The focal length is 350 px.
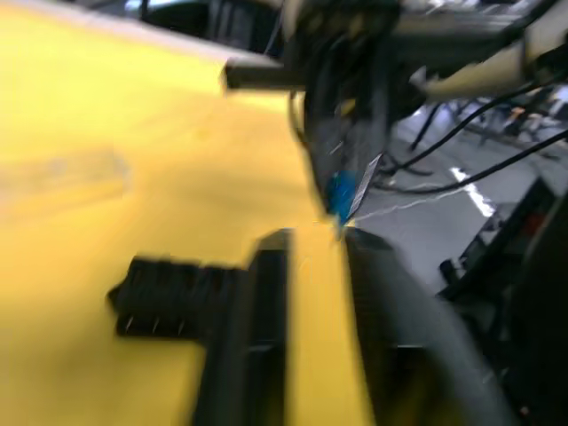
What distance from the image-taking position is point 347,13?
147mm

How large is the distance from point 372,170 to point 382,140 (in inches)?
0.55

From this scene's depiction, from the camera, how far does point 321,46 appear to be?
144 mm

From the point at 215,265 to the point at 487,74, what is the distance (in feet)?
0.936

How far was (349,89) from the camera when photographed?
0.443 feet

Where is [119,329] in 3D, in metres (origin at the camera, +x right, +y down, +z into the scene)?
(-0.094, 0.071, 0.201)

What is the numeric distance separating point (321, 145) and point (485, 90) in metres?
0.283

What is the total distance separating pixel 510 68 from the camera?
0.956 feet

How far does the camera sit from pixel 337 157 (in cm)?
10.5

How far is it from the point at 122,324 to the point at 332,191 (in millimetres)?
164

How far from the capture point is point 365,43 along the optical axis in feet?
0.477

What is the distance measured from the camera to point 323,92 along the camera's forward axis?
0.423 ft

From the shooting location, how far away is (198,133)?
39.8 centimetres

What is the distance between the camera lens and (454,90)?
0.318 meters

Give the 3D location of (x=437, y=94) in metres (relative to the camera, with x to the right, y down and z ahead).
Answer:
(0.146, -0.105, 0.320)

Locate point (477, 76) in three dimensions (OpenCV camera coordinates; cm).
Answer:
(17.7, -11.8, 30.9)

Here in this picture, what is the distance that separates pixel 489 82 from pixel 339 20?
22.8 cm
